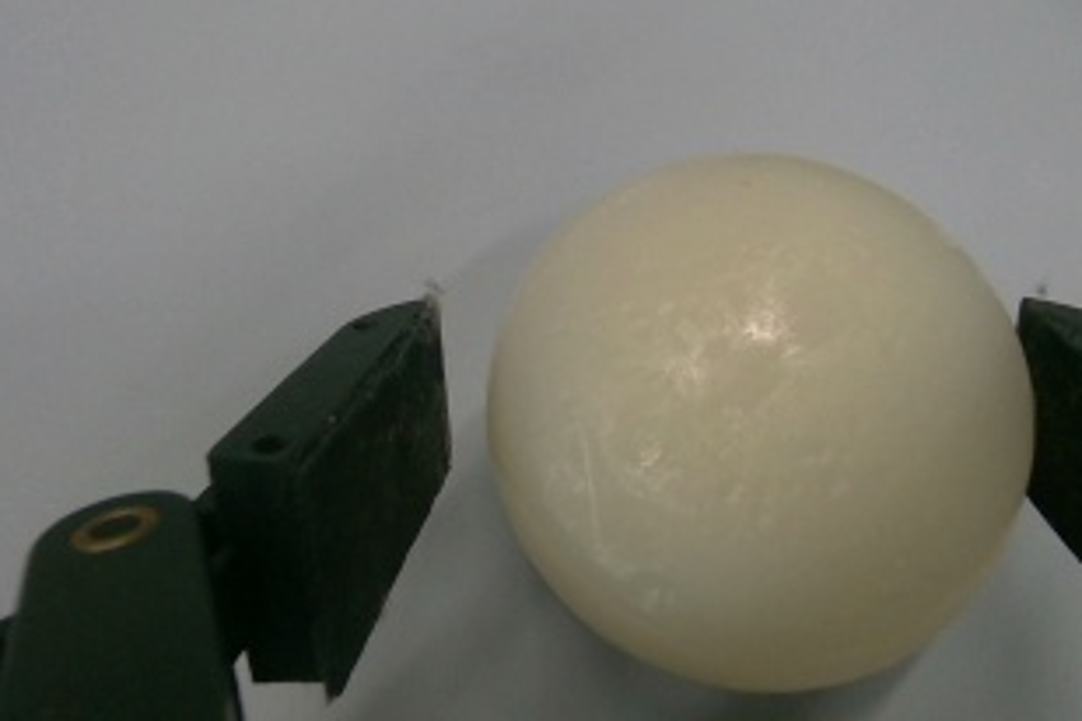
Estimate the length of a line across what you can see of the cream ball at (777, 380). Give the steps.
Physical size ~ 6.6 cm
Endpoints: (647, 660), (869, 185)
Size in pixels = sqrt((869 - 647)**2 + (660 - 185)**2) = 524 px
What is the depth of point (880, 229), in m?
0.10
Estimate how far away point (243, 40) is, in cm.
15.3
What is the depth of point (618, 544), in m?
0.08
